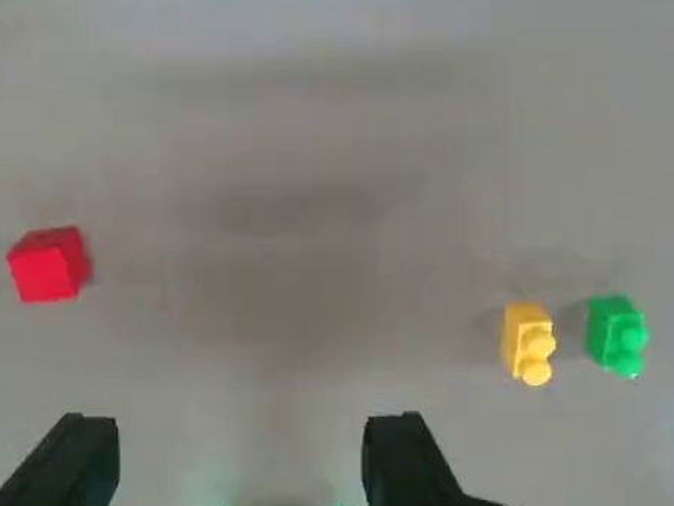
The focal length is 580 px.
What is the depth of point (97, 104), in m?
0.481
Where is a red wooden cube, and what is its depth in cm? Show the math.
Location: (49, 264)
Endpoints: (10, 269), (88, 260)
Span in pixels = √((88 - 10)² + (269 - 260)²) = 79 px
True span ≈ 6.8 cm
Depth = focal length · true span / span in pixels = 580 · 6.8 / 79 = 49.9 cm
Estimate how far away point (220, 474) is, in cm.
65.8
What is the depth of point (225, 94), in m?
0.479
